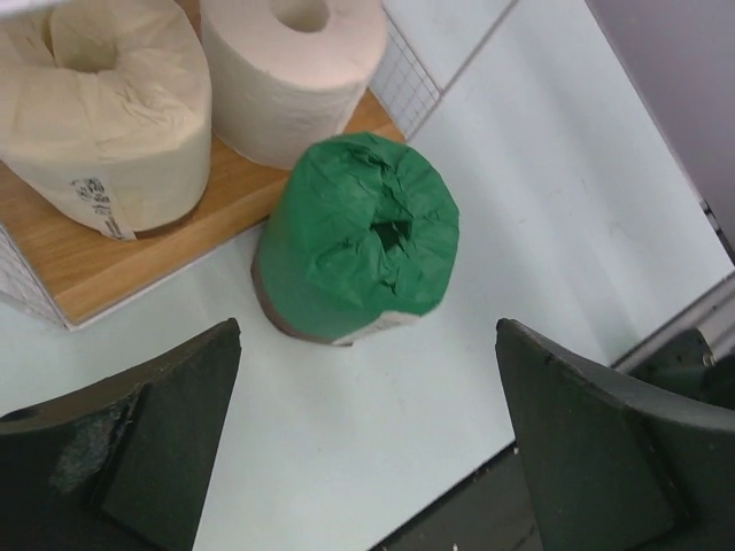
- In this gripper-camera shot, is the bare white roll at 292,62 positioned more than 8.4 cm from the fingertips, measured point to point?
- Yes
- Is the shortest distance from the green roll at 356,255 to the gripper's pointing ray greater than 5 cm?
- No
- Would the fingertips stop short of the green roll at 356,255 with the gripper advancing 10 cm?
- No
